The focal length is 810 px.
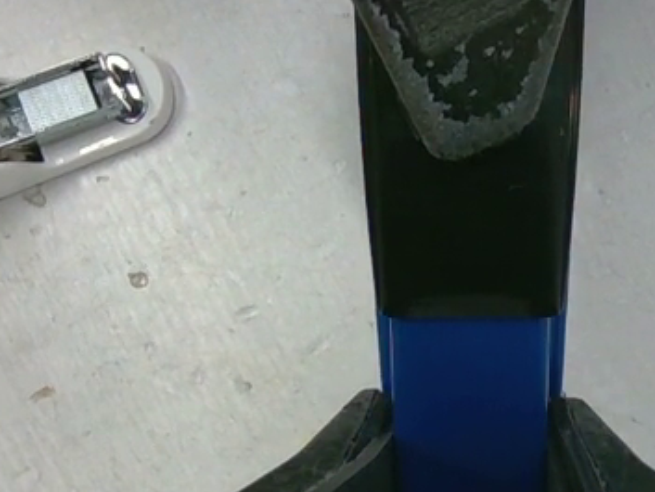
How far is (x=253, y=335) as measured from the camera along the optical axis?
0.787 ft

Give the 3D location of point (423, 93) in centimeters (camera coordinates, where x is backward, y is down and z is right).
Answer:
(-9.5, -1.8, 1.1)

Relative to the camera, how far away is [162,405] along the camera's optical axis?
9.56 inches

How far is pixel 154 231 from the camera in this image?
0.807 feet

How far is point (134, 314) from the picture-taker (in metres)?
0.246

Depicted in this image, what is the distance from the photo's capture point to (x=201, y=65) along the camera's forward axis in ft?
0.810

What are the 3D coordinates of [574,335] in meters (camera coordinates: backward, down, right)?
(-0.225, 0.026, 0.071)

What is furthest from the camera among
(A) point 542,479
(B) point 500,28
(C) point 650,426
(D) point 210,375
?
(D) point 210,375

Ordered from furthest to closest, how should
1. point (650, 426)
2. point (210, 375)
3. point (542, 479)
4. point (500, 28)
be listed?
point (210, 375) > point (650, 426) > point (542, 479) > point (500, 28)

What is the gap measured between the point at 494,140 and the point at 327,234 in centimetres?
14.4

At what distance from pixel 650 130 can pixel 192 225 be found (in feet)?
0.444

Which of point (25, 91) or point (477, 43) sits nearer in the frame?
point (477, 43)

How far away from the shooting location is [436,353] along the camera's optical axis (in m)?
0.109

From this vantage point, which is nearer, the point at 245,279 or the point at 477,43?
the point at 477,43

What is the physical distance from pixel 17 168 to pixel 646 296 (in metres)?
0.177

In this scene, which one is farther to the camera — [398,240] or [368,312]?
[368,312]

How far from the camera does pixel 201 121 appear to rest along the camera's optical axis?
9.68 inches

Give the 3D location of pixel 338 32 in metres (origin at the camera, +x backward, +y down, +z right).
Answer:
(-0.241, -0.061, 0.004)

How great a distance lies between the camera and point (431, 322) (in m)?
0.108

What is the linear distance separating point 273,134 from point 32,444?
113 millimetres

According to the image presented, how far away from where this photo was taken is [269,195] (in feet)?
0.792

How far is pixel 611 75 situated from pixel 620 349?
8.0 centimetres

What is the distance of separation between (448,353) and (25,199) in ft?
0.583
